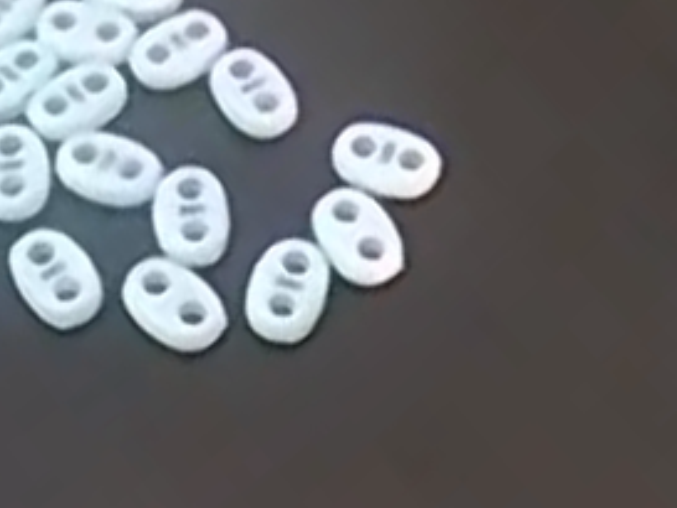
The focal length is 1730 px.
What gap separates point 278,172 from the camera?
362 mm

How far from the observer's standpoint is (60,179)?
0.358m

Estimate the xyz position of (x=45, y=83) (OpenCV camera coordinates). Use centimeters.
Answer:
(-6.3, -3.7, 36.9)

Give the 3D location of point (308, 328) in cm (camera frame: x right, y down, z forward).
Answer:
(-0.6, 1.5, 34.7)

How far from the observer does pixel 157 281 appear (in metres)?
0.346

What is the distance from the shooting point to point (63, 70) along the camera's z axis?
1.218ft

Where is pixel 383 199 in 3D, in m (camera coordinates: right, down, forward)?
(0.009, -0.011, 0.363)

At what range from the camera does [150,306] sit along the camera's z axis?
1.128 ft

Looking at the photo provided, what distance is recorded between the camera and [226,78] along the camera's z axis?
0.373 meters

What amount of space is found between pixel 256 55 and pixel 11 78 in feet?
0.175

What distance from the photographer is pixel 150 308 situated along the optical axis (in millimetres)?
344

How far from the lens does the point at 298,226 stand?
354mm

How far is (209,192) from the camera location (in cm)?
35.7
